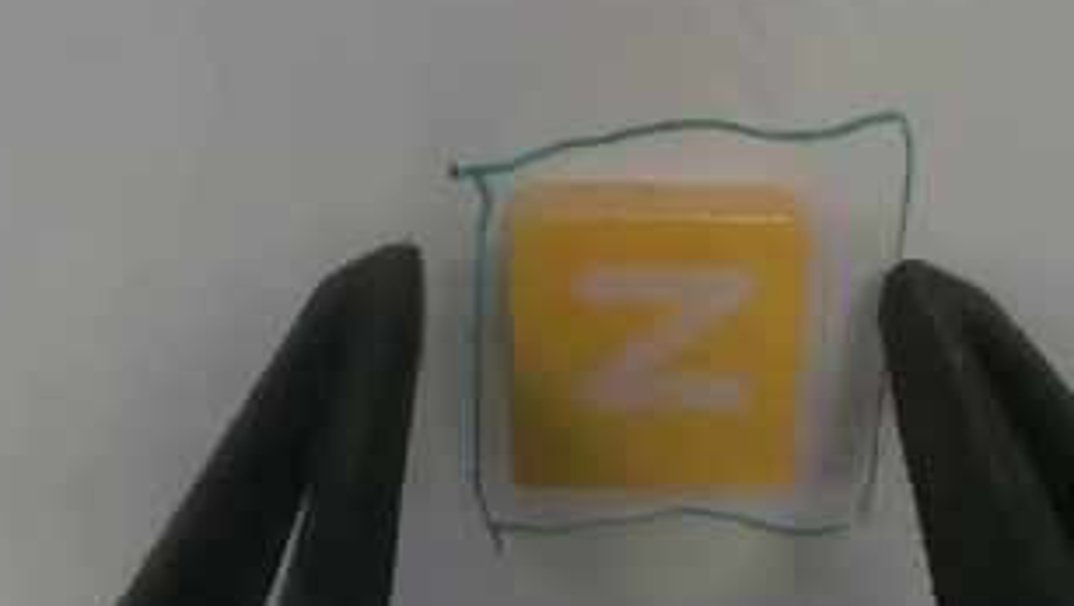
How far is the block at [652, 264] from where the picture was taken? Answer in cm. 11.9
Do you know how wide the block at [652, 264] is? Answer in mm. 31
